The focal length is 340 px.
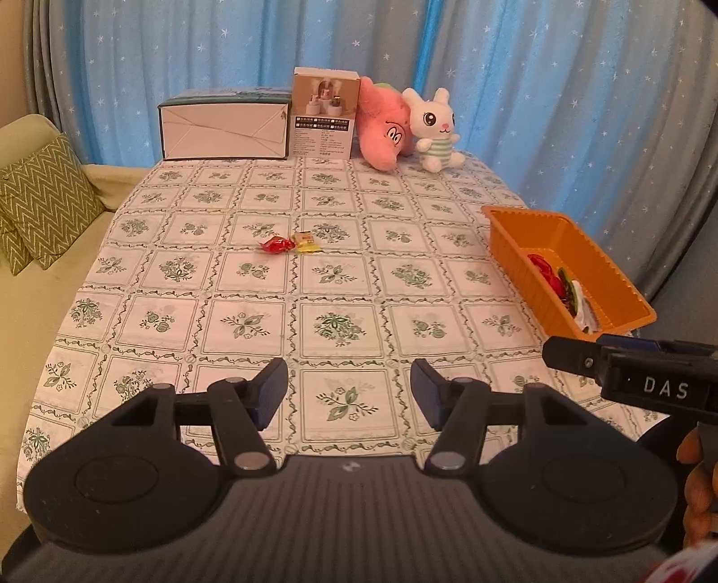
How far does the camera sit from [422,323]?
1.237ft

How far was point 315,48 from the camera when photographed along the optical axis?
766 millimetres

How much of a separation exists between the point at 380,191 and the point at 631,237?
3.469 ft

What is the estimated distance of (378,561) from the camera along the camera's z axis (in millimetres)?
37

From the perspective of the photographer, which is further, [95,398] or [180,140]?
[180,140]

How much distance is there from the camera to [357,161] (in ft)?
2.270

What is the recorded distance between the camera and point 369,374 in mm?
319

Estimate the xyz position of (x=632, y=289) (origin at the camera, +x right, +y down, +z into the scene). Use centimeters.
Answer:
(43.8, 1.0, 38.3)

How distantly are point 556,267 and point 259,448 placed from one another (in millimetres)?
586

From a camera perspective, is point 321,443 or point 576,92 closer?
point 321,443

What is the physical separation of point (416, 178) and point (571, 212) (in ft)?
2.437

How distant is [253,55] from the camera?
0.792m

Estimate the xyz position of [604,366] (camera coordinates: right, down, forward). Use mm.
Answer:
(130, 43, 131)

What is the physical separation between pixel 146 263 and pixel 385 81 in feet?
2.351

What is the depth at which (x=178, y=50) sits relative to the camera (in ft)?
2.498

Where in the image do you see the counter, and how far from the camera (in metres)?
(341,287), 0.405 metres

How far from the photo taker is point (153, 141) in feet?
3.306

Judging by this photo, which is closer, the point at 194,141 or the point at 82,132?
the point at 194,141
